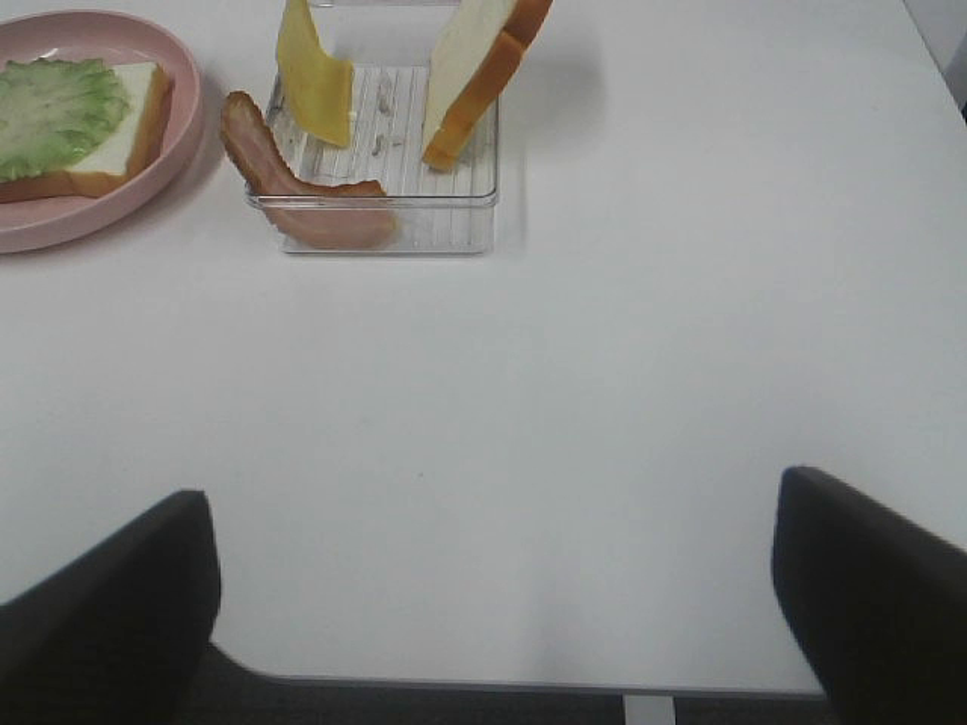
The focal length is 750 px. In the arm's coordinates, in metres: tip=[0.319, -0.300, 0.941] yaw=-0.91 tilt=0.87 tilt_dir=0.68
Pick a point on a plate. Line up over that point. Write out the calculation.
Plate: pixel (89, 219)
Spot straight below the gripper: (482, 664)
Error right in the picture ≈ -0.216 m
Error up in the picture ≈ 0.231 m
Picture right, in the arm's axes = (cos(yaw), sin(yaw)) = (cos(-0.91), sin(-0.91)) = (0.614, -0.790)
Picture up, in the arm's axes = (-sin(yaw), cos(yaw)) = (0.790, 0.614)
Move = error right * picture right + error up * picture up = -0.216 * (0.614, -0.790) + 0.231 * (0.790, 0.614) = (0.050, 0.312) m
Goal = tip + move = (0.319, -0.300) + (0.050, 0.312) = (0.369, 0.012) m
Length of the move = sqrt(0.050^2 + 0.312^2) = 0.316 m
Lined up already (within 0.02 m)? 0.316 >= 0.02, so no
